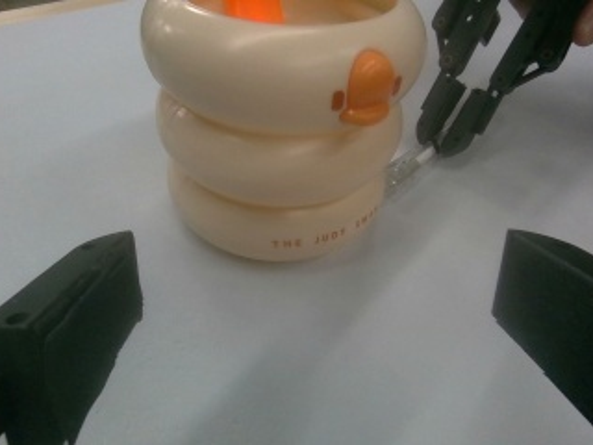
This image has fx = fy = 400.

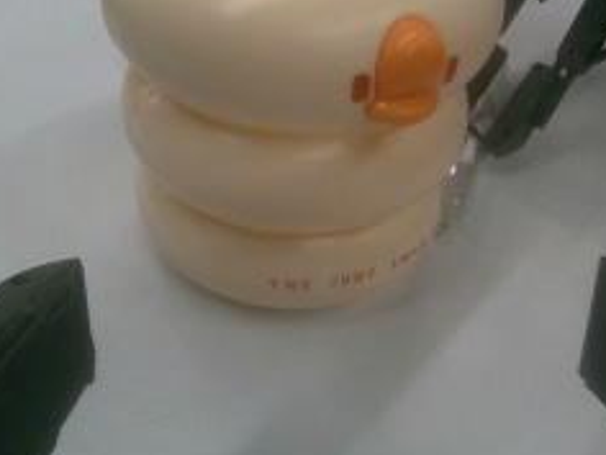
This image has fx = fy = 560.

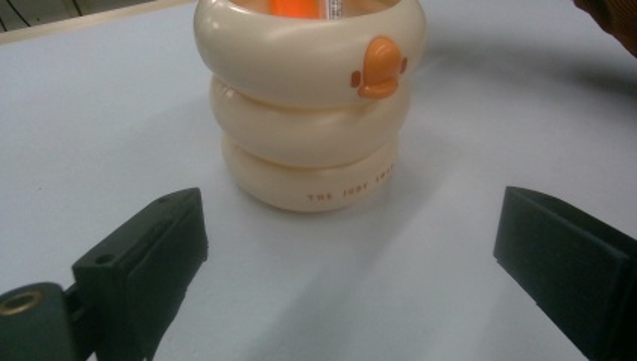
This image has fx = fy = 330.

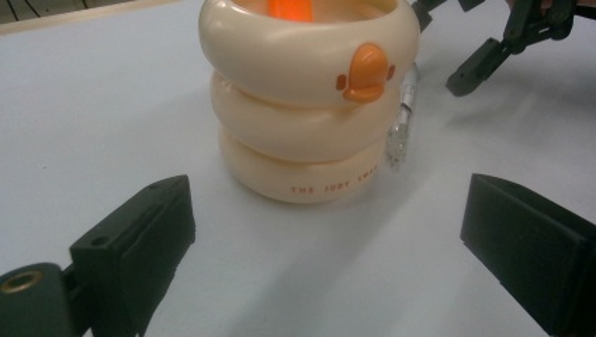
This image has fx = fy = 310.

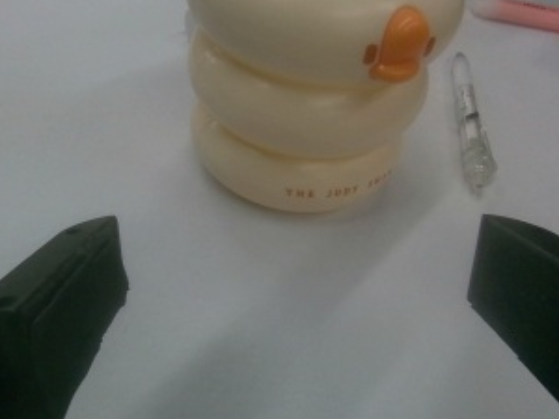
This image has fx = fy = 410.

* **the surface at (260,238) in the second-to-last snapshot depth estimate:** 16.4 centimeters
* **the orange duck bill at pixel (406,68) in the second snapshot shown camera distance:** 11.6 centimeters
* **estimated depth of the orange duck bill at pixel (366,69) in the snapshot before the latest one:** 11.3 centimeters
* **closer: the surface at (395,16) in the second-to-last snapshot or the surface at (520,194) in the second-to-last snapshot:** the surface at (520,194) in the second-to-last snapshot
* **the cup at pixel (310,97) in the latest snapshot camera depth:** 14.2 centimeters
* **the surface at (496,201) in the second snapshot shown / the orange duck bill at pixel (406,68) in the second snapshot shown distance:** 12.6 centimeters
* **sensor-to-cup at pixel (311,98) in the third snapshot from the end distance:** 11.9 centimeters
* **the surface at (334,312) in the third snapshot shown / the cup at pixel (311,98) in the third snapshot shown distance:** 9.1 centimeters
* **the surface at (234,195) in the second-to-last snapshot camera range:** 18.3 centimeters
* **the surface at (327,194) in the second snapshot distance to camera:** 13.9 centimeters
